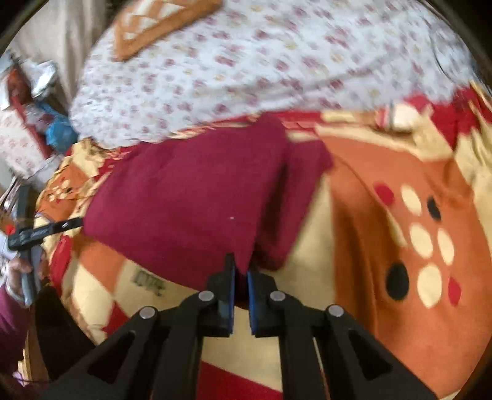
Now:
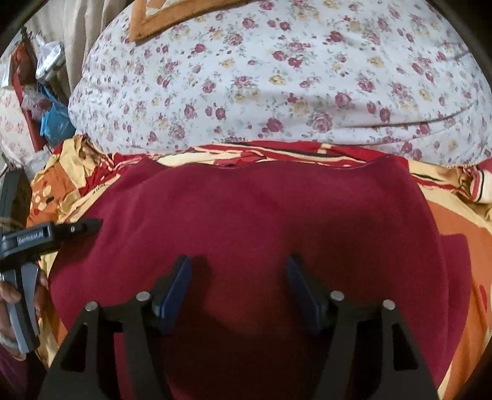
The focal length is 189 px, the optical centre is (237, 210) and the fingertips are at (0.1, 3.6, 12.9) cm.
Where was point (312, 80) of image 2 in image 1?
[242, 73]
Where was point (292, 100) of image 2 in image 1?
[230, 90]
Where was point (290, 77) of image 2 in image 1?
[228, 74]
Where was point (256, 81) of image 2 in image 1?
[207, 82]
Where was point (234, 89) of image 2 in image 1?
[194, 89]
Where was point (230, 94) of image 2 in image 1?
[192, 93]
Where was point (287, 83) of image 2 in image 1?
[226, 79]
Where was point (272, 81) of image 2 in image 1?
[216, 79]
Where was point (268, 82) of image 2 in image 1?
[214, 80]
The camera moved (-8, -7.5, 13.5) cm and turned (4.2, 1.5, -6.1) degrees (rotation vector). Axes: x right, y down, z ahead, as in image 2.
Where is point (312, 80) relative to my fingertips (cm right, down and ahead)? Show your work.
Match in image 1: (242, 73)
Lens distortion: too large to triangulate
Estimated depth ≈ 21.6 cm
Right of the camera ≈ 11.2 cm
Down from the camera ≈ -19.2 cm
From the fingertips = (right, down, depth) - fingertips = (11.2, -19.2, 21.6) - (0.1, 3.6, 12.9) = (11.1, -22.8, 8.7) cm
Is that point where the fingertips would close? no
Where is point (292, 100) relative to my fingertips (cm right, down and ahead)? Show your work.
Match in image 1: (230, 90)
Lens distortion: too large to triangulate
Estimated depth ≈ 23.3 cm
Right of the camera ≈ 8.0 cm
Down from the camera ≈ -16.0 cm
From the fingertips = (right, down, depth) - fingertips = (8.0, -16.0, 23.3) - (0.1, 3.6, 12.9) = (7.9, -19.6, 10.4) cm
Is that point where the fingertips would close? no
